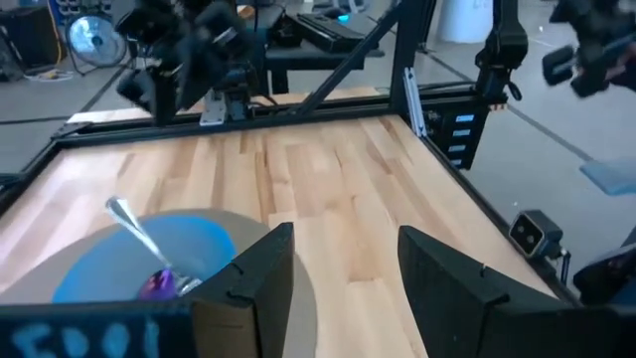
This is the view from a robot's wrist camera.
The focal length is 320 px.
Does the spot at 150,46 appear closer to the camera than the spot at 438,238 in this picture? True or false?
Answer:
True
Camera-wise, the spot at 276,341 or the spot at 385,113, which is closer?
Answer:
The spot at 276,341
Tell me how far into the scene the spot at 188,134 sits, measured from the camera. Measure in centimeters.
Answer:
65.8 centimeters
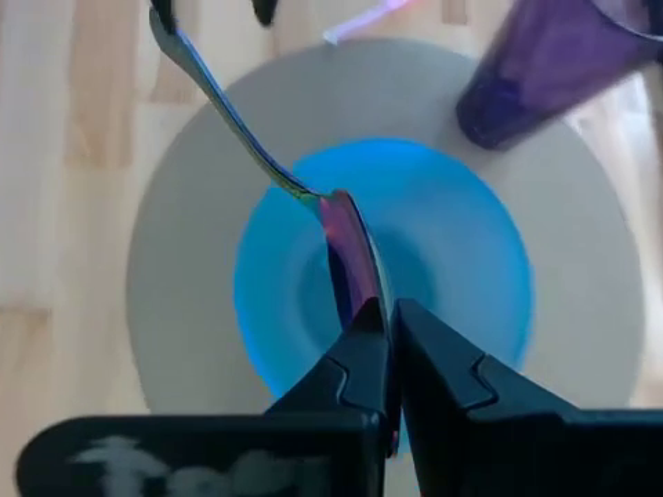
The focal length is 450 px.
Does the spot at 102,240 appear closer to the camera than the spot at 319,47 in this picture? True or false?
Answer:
True
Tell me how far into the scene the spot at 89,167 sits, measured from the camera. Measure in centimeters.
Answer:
30.5 centimeters
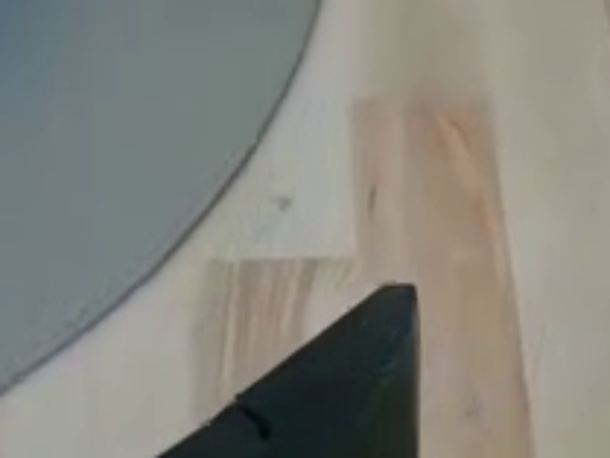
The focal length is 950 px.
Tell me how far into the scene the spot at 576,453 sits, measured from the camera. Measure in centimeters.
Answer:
22.7 centimeters
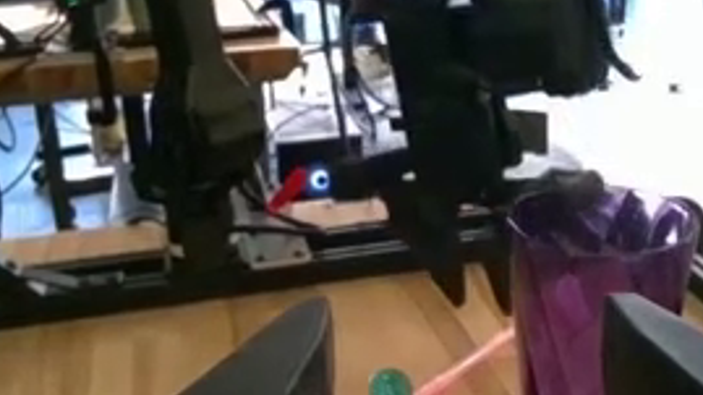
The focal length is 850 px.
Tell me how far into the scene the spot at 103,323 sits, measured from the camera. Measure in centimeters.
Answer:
65.9 centimeters
